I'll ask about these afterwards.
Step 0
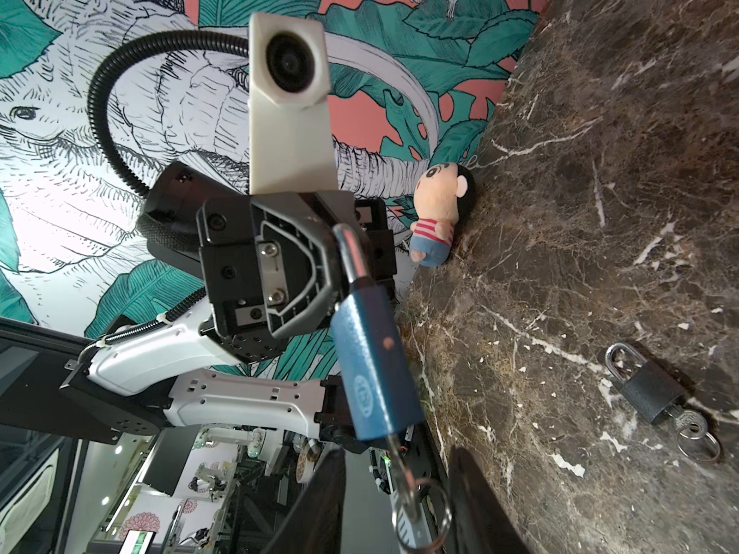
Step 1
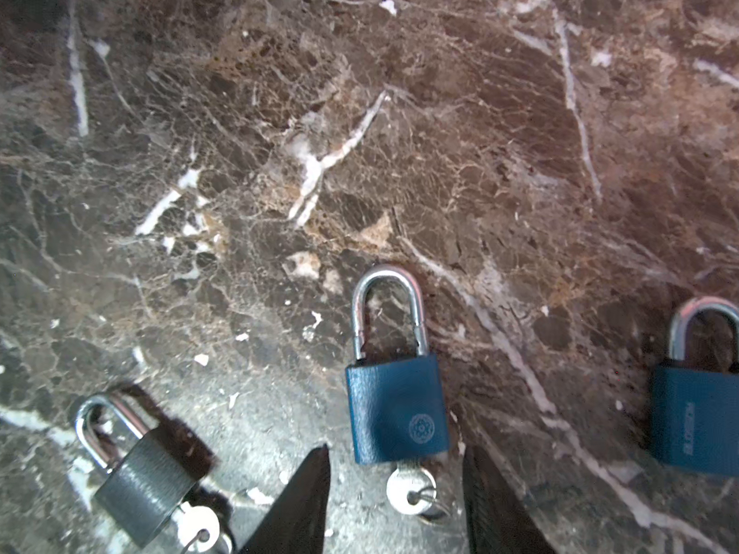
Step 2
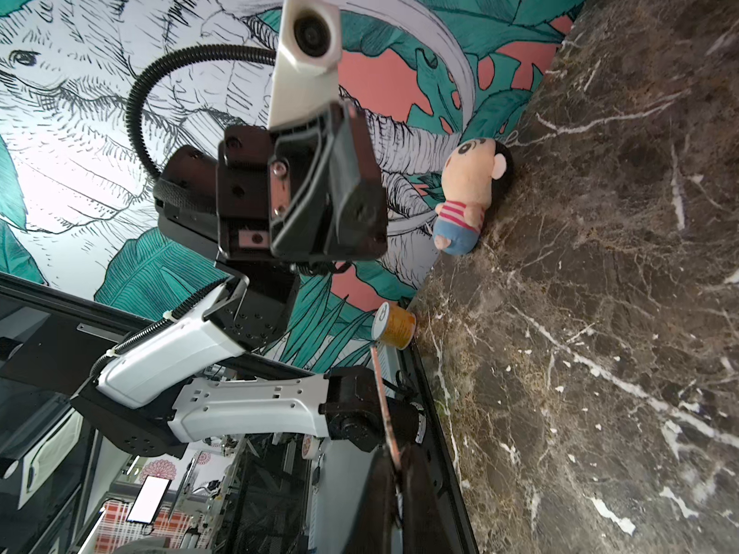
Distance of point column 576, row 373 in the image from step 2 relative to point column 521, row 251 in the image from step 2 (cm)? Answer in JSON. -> {"answer_cm": 17.3}
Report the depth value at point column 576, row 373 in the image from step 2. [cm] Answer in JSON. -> {"answer_cm": 26.5}
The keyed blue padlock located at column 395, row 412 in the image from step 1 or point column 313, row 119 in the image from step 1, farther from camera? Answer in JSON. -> {"answer": "point column 313, row 119 in the image from step 1"}
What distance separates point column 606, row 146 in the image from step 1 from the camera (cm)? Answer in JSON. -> {"answer_cm": 13.2}
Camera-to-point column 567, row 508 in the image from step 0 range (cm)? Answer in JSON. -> {"answer_cm": 23.2}
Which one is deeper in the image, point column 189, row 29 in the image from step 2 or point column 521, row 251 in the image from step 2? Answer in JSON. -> {"answer": "point column 189, row 29 in the image from step 2"}
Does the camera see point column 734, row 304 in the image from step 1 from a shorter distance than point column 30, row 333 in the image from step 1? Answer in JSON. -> {"answer": true}
